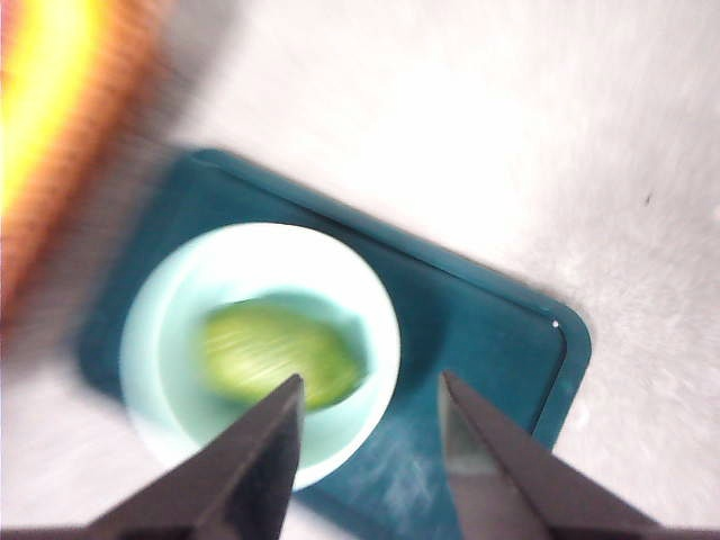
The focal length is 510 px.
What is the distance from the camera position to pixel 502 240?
290mm

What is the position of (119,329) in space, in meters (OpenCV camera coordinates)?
(-0.147, 0.036, 0.301)

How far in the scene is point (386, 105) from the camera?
31.2 cm

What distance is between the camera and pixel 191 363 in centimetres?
25.5

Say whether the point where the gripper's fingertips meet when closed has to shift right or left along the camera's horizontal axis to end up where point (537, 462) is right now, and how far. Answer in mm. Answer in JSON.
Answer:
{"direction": "right", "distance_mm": 26}

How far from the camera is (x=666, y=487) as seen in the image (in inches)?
10.16

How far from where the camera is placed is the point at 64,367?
0.303m

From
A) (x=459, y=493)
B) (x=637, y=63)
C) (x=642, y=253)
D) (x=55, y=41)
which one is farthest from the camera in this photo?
(x=637, y=63)

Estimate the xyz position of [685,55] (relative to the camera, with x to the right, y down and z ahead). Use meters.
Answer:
(0.186, -0.125, 0.298)

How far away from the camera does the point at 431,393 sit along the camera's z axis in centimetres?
27.5

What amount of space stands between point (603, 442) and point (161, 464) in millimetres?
241

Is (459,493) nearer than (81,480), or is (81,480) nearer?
(459,493)

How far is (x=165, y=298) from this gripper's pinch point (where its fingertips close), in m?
0.151

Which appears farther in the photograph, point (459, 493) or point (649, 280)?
point (649, 280)

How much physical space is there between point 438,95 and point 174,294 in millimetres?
192

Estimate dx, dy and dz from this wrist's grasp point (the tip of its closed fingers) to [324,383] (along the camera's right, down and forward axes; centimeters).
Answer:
(-2.2, 2.4, 11.4)

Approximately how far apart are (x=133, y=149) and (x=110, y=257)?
0.229 feet

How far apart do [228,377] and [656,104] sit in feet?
0.920

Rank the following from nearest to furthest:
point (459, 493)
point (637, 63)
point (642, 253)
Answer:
point (459, 493) < point (642, 253) < point (637, 63)

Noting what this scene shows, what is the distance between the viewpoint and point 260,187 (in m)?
0.308

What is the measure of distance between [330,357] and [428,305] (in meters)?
0.072

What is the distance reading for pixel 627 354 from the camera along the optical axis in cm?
27.1

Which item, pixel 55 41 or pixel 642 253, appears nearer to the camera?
pixel 55 41

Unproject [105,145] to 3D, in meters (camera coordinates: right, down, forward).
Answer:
(-0.155, -0.072, 0.300)

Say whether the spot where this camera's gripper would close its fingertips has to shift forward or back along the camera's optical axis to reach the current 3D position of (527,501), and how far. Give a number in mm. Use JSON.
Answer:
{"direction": "back", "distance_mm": 52}

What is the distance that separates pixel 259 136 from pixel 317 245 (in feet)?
0.355

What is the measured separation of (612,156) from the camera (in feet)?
0.958
